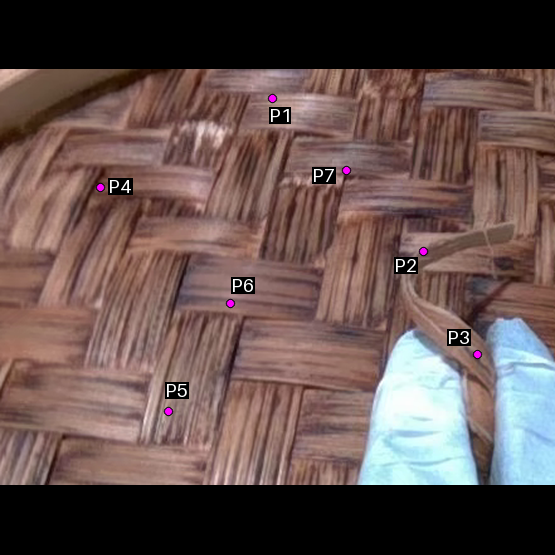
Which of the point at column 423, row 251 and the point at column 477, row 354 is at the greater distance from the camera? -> the point at column 423, row 251
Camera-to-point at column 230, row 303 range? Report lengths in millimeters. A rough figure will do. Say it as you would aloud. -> one hundred sixty millimetres
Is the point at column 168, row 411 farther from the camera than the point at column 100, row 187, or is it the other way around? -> the point at column 100, row 187
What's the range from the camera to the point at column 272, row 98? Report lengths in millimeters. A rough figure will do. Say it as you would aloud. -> one hundred ninety millimetres
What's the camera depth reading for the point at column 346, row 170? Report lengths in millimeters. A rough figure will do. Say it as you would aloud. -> one hundred seventy-six millimetres
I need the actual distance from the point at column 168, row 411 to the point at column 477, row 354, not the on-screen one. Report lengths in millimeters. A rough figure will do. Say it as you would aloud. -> fifty-six millimetres
